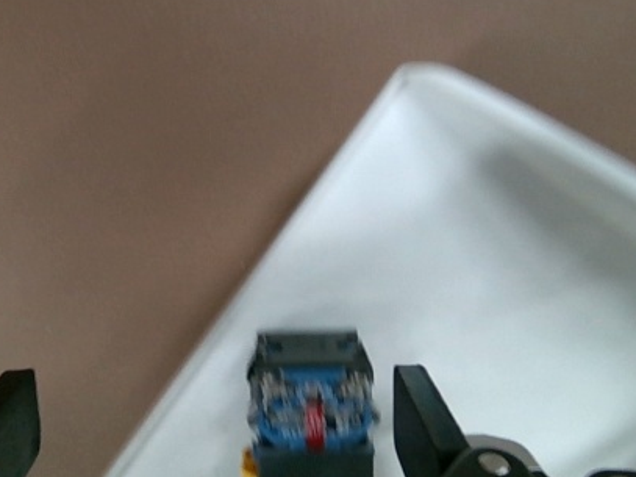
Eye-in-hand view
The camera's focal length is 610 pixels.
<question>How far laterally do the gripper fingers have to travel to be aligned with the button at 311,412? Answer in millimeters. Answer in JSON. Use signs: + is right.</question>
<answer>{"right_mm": 30}</answer>
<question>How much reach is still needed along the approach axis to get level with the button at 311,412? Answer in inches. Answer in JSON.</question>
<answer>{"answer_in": 1.5}</answer>
